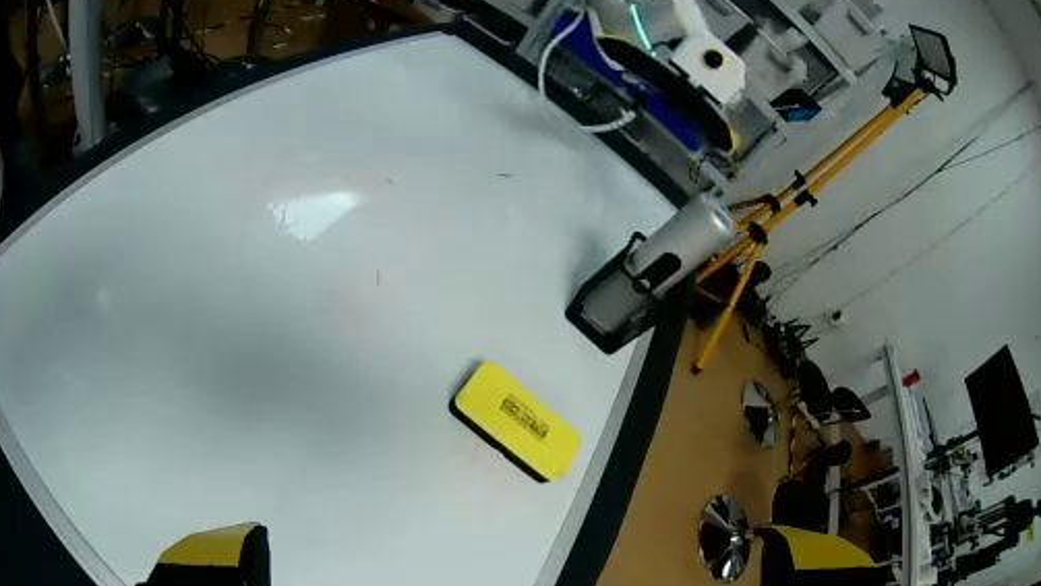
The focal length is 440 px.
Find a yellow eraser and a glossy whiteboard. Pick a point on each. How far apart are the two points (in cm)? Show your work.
Yellow eraser: at (493, 402), depth ~ 34.6 cm
Glossy whiteboard: at (236, 330), depth ~ 28.8 cm
Offset in the image plane ~ 20.5 cm
Depth offset = 34.6 - 28.8 = 5.8 cm
Total distance = sqrt(offset in the image plane**2 + depth offset**2) = sqrt(20.5**2 + 5.8**2) = 21.3 cm
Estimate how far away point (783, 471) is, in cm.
195.7
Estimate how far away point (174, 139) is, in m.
0.31
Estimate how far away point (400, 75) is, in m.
0.53
